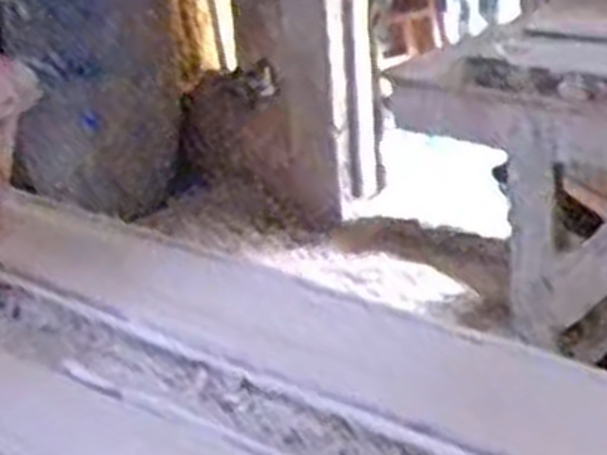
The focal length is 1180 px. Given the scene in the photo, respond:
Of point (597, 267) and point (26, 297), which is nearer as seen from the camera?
point (26, 297)

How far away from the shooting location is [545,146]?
5.615 ft

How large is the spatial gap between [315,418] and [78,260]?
1.197 ft

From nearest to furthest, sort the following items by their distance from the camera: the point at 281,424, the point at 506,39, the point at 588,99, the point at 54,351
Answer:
the point at 281,424, the point at 54,351, the point at 588,99, the point at 506,39

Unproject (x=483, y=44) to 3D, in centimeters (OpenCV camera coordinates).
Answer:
(28.3, -28.9, 188.2)

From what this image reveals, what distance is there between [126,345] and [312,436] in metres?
0.219

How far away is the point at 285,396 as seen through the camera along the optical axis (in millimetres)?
842

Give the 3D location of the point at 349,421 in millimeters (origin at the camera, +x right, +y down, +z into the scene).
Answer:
(32, 134, 817)

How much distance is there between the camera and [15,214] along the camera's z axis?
1.121m

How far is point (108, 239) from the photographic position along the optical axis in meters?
1.121

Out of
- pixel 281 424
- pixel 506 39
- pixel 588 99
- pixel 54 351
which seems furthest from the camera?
pixel 506 39

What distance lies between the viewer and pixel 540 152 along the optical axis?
1.720 metres

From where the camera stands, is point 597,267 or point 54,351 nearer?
point 54,351

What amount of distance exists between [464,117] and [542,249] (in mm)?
229

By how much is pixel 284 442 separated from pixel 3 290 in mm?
357

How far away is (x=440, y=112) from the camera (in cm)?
181.3

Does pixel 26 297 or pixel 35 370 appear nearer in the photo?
pixel 35 370

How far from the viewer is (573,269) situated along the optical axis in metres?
1.752

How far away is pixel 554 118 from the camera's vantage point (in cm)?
168.8

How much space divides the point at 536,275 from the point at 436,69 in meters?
0.358

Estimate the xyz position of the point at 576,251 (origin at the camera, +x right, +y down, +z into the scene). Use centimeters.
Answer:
(39.6, 3.5, 174.6)

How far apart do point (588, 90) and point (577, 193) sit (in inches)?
6.19

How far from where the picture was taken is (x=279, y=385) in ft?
2.789
